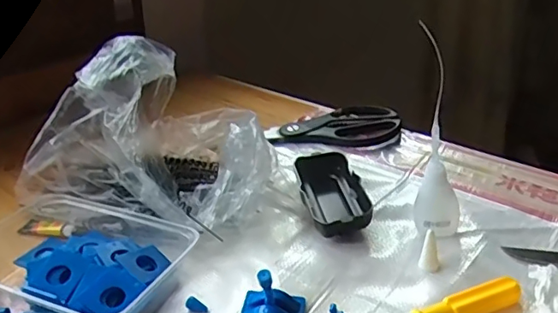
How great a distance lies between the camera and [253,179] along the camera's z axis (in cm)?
47.7

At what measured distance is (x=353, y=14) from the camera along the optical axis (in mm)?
1717

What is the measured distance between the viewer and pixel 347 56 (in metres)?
1.86

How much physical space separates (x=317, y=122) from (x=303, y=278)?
10.02 inches

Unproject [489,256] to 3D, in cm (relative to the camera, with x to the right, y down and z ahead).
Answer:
(16.3, 7.8, 42.1)

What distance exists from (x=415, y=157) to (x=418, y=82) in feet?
4.68

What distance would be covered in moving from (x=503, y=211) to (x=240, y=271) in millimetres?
233

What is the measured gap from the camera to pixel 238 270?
43.3cm

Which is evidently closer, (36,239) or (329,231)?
(329,231)

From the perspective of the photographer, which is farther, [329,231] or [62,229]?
[62,229]

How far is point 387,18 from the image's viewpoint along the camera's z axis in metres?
1.71

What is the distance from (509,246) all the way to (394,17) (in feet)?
4.56

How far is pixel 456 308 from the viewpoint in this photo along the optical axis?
0.36 meters

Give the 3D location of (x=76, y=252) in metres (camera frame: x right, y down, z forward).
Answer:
(-0.162, 0.077, 0.433)

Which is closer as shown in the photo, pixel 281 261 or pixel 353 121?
pixel 281 261

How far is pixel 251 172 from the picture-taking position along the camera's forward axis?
47.8cm

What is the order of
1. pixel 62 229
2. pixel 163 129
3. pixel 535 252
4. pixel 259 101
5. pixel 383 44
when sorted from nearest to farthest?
pixel 535 252 < pixel 62 229 < pixel 163 129 < pixel 259 101 < pixel 383 44

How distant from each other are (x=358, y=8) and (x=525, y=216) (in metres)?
1.34

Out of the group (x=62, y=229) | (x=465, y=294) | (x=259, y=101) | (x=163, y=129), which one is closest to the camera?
(x=465, y=294)

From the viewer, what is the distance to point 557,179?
1.662 feet

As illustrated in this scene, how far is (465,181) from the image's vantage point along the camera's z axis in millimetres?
518

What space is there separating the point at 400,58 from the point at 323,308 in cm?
155.3

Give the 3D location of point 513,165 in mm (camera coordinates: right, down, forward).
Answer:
(234, 9, 538)
